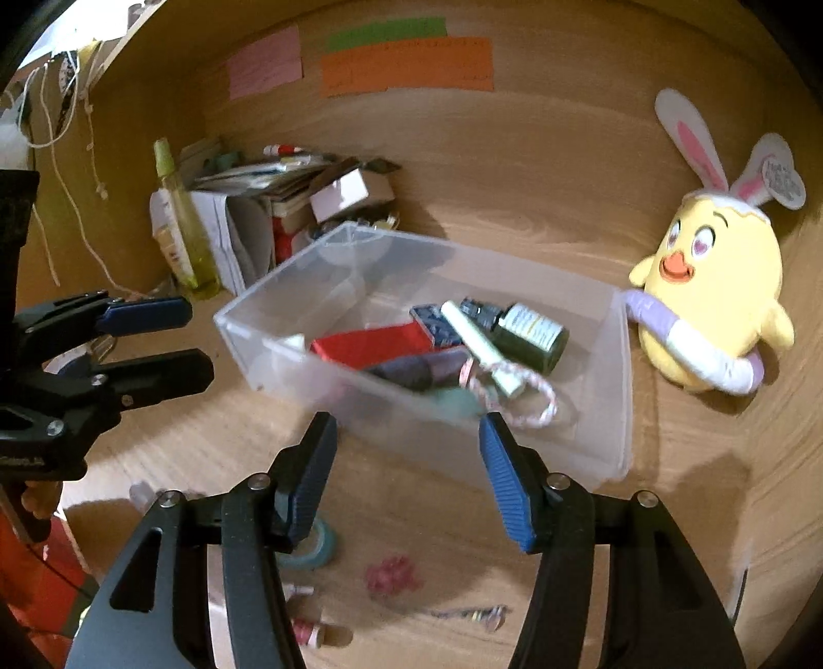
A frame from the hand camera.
**Question:** Would the yellow bottle located at (184,240) lead if the yellow bottle located at (184,240) and the teal tape roll got reeled in toward the camera together?
A: yes
B: no
**Answer:** B: no

**Question:** If you tore the picture into two strips with a vertical tear separating the dark green bottle located at (524,335) from the teal tape roll, which strip would the teal tape roll be on, the left or right strip?
A: right
B: left
**Answer:** B: left

**Question:** If I tell someone standing where the camera is to look right of the yellow bottle located at (184,240) to find the teal tape roll, is that correct advice?
A: no
B: yes
**Answer:** B: yes

**Question:** To stretch a string straight from the camera to one object, which needs the shorter string, the yellow bottle located at (184,240) or the teal tape roll?
A: the yellow bottle
B: the teal tape roll
**Answer:** B: the teal tape roll

**Question:** Before grasping, the arm should get the yellow bottle located at (184,240) into the image centre. Should the camera yaw right or left?
A: left
B: right
**Answer:** A: left

